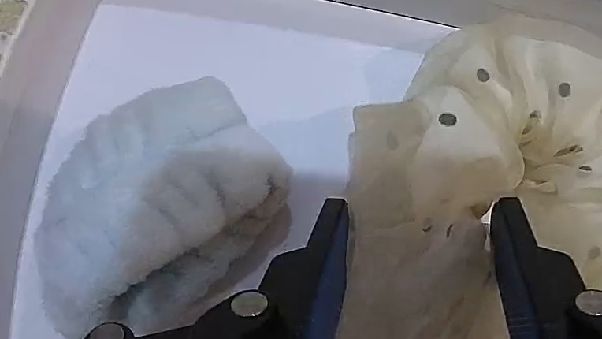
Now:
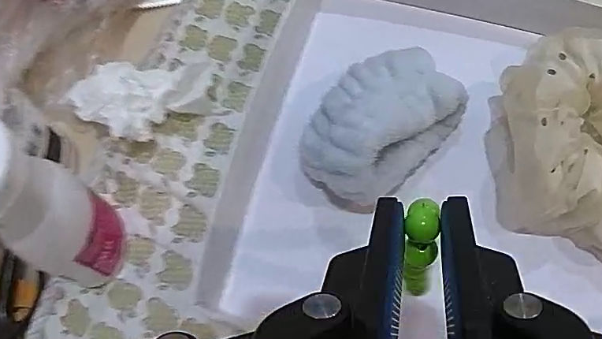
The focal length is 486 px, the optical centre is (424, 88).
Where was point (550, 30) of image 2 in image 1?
[469, 19]
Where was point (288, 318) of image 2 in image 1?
on the gripper
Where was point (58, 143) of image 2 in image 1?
out of view
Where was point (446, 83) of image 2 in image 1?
[242, 156]
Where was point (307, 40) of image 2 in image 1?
[79, 53]
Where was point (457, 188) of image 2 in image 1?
hidden
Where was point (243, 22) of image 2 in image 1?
[12, 26]
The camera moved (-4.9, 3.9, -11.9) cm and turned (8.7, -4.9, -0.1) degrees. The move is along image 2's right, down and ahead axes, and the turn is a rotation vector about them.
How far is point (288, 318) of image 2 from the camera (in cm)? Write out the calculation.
Match in image 1: it moves with the camera, so can't triangulate
Estimated depth ~ 7.4 cm
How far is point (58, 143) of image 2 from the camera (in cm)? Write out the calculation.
Match in image 1: out of view, so can't triangulate
Estimated depth ~ 20.7 cm
